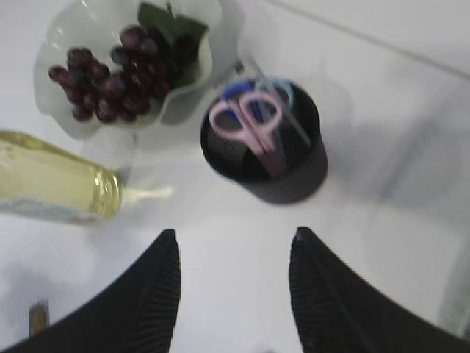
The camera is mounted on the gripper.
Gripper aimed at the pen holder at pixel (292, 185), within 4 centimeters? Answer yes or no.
no

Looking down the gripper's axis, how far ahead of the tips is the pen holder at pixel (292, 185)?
13.6 centimeters

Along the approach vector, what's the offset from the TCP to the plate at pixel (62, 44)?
35.6 centimeters

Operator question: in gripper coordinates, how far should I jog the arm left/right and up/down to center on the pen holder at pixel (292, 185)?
right: 4.7 centimeters / down: 5.3 centimeters

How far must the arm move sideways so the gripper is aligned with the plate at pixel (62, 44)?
left: 19.5 centimeters

